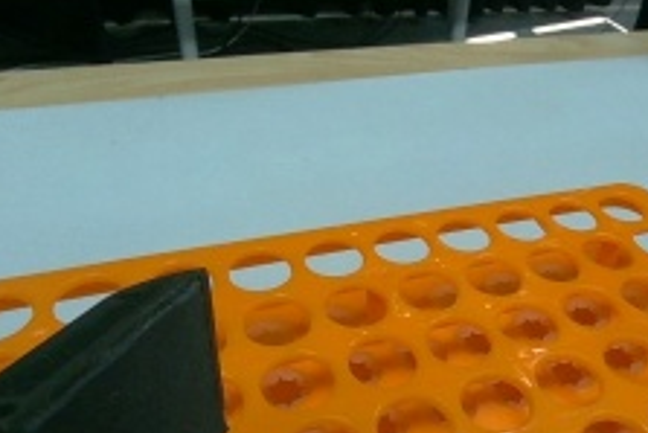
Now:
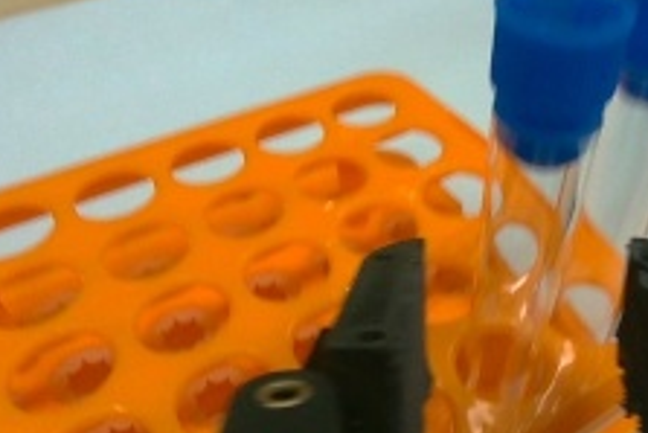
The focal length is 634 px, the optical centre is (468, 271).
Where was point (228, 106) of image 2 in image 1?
[469, 182]
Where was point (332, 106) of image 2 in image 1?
[598, 203]
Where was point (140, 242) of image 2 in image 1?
[486, 271]
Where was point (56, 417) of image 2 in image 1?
[463, 368]
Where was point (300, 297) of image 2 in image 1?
[601, 328]
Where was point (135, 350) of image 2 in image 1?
[501, 338]
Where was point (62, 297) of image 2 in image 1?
[441, 296]
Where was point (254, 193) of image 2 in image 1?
[555, 253]
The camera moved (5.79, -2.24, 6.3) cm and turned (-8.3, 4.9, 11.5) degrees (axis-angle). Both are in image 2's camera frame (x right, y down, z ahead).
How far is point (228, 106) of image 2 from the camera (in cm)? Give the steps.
In image 1: (469, 182)
Lens distortion: small
With the camera's turn undone = (469, 182) rotated by (8.3, -4.9, -11.5) degrees = (386, 93)
Parallax in x = 386 - 228 = 158 px
Pixels from centre = 386 - 468 = -82 px
Depth = (focal length * move right - pixels from centre * move ahead) / parallax = (634 * 5.79 - (-82) * 6.3) / 158 = (3670.86 - (-516.6)) / 158 = 4187.46 / 158 = 26.5 cm
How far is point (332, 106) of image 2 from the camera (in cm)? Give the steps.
In image 1: (598, 203)
Lens distortion: small
With the camera's turn undone = (598, 203) rotated by (8.3, -4.9, -11.5) degrees = (520, 90)
Parallax in x = 520 - 332 = 188 px
Pixels from centre = 520 - 468 = 52 px
Depth = (focal length * move right - pixels from centre * move ahead) / parallax = (634 * 5.79 - 52 * 6.3) / 188 = (3670.86 - 327.6) / 188 = 3343.26 / 188 = 17.8 cm
